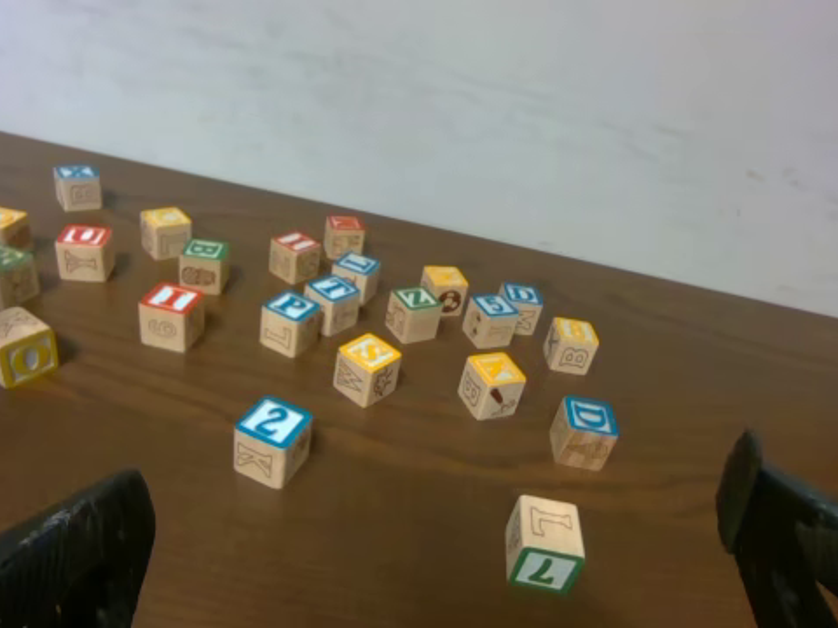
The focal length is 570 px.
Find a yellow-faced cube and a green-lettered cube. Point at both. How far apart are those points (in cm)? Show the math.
Yellow-faced cube: at (367, 368), depth ≈ 34.3 cm
Green-lettered cube: at (545, 552), depth ≈ 26.1 cm
Difference across the image ≈ 11.9 cm
Depth difference = 34.3 - 26.1 = 8.2 cm
Straight-line distance = sqrt(difference across the image^2 + depth difference^2) = sqrt(11.9^2 + 8.2^2) = 14.5 cm
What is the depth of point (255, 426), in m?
0.28
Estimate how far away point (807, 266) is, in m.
0.61
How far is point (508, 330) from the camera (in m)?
0.44
